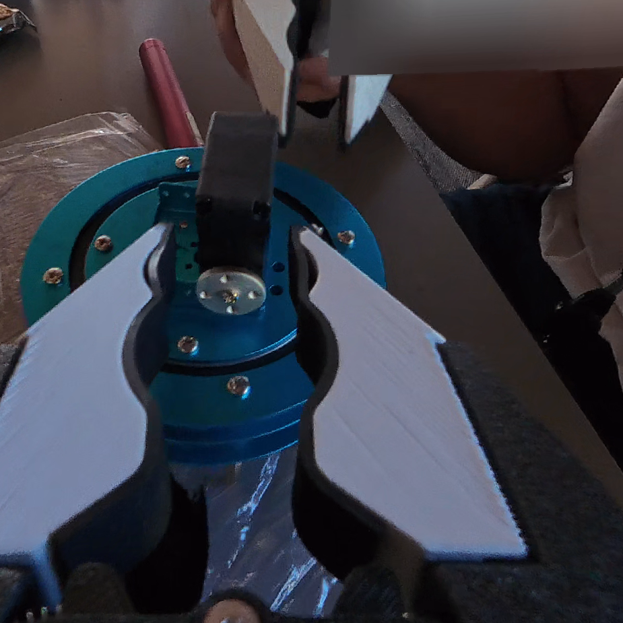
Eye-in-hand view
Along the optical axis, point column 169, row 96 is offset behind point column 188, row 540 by 5.2 in.
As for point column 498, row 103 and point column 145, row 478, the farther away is point column 498, row 103.
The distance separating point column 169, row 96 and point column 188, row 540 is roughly 10.2 in.
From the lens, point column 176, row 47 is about 15.6 in away.
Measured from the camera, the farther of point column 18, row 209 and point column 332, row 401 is point column 18, row 209.
